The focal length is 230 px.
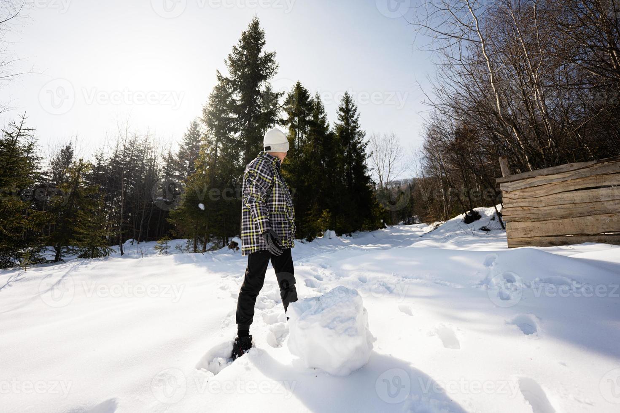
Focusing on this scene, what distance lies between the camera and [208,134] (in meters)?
10.9

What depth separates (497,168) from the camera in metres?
9.33

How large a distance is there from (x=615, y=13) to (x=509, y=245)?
3.75 m

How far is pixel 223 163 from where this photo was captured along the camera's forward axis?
10539 mm

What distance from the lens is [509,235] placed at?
4.11 metres

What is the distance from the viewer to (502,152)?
6.88m

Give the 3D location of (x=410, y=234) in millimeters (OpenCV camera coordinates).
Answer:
(6599, 1840, 15031)

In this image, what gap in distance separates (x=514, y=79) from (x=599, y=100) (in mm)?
2046

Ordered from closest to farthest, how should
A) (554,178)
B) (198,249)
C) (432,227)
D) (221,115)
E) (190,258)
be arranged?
(554,178), (190,258), (221,115), (198,249), (432,227)

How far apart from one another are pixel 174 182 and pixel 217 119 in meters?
17.6

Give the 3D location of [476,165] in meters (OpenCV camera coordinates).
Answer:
(8.55, -2.11, 11.77)

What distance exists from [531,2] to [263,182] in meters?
6.26

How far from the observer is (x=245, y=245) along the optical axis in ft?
6.82

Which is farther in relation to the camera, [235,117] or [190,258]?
[235,117]

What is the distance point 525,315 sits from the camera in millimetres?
1733

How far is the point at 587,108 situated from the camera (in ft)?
16.1

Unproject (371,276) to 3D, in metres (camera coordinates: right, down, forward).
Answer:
(0.90, 1.02, 3.34)

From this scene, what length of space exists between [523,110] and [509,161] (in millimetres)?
2868

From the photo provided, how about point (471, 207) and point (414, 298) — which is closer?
point (414, 298)

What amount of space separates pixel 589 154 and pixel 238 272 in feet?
26.6

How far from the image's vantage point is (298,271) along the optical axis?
4160mm

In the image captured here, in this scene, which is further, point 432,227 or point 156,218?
point 156,218

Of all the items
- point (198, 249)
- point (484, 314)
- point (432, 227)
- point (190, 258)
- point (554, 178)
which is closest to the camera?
point (484, 314)
